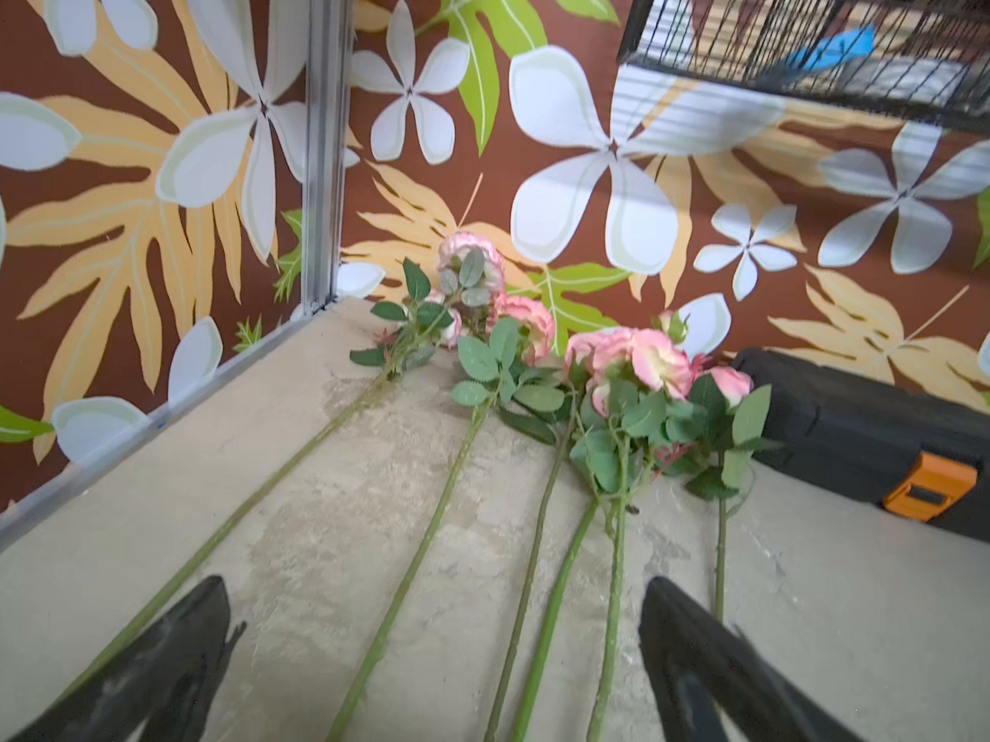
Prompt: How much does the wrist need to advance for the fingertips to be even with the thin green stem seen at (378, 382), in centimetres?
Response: about 27.1 cm

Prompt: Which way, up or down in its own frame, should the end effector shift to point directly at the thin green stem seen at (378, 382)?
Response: down

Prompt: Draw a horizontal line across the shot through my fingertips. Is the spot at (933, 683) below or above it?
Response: below

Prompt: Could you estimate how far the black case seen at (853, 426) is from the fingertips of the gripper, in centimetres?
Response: about 42.5 cm

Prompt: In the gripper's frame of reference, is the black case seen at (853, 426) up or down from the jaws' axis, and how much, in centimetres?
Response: down by 10.8 cm

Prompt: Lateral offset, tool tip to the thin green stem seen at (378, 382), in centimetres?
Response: left by 5.2 cm

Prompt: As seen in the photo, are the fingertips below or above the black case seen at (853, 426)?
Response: below

